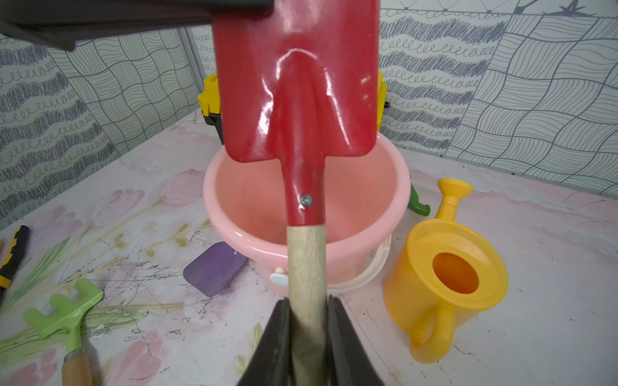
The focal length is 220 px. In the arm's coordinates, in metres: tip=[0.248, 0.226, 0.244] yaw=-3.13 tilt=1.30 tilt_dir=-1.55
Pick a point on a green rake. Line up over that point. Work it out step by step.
Green rake: pixel (65, 320)
Where the gripper would land: (307, 311)
Offset right in the picture ≈ -0.343 m
Offset up in the picture ≈ 0.069 m (measured parallel to the ground, though from here the point appears below the landing spot)
Picture right, in the arm's axes = (cos(yaw), sin(yaw)) = (cos(-3.13), sin(-3.13)) = (-1.000, -0.012)
Picture up, in the arm's axes = (-sin(yaw), cos(yaw)) = (0.012, -1.000)
Move = offset right * picture right + offset up * picture up = -0.343 * (-1.000, -0.012) + 0.069 * (0.012, -1.000) = (0.344, -0.065) m
New position = tip + move = (0.248, 0.226) + (0.344, -0.065) = (0.592, 0.161) m
Length of the move = sqrt(0.344^2 + (-0.065)^2) = 0.350 m
Lined up to begin with (within 0.02 m)? 0.350 >= 0.02, so no
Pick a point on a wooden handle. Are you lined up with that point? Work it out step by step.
Wooden handle: pixel (305, 237)
Where the gripper would land: (307, 311)
Offset right in the picture ≈ -0.001 m
Offset up in the picture ≈ 0.015 m
Picture right, in the arm's axes = (cos(yaw), sin(yaw)) = (cos(-3.13), sin(-3.13)) = (-1.000, -0.012)
Picture up, in the arm's axes = (-sin(yaw), cos(yaw)) = (0.012, -1.000)
Move = offset right * picture right + offset up * picture up = -0.001 * (-1.000, -0.012) + 0.015 * (0.012, -1.000) = (0.001, -0.015) m
New position = tip + move = (0.248, 0.226) + (0.001, -0.015) = (0.249, 0.211) m
Length of the move = sqrt(0.001^2 + (-0.015)^2) = 0.015 m
Lined up (within 0.02 m)? 0.015 < 0.02, so yes
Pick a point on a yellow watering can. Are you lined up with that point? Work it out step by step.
Yellow watering can: pixel (426, 290)
Where the gripper would land: (307, 311)
Offset right in the picture ≈ 0.115 m
Offset up in the picture ≈ 0.061 m
Picture right, in the arm's axes = (cos(yaw), sin(yaw)) = (cos(-3.13), sin(-3.13)) = (-1.000, -0.012)
Picture up, in the arm's axes = (-sin(yaw), cos(yaw)) = (0.012, -1.000)
Move = offset right * picture right + offset up * picture up = 0.115 * (-1.000, -0.012) + 0.061 * (0.012, -1.000) = (-0.114, -0.062) m
New position = tip + move = (0.248, 0.226) + (-0.114, -0.062) = (0.134, 0.164) m
Length of the move = sqrt((-0.114)^2 + (-0.062)^2) = 0.130 m
Lined up (within 0.02 m)? 0.130 >= 0.02, so no
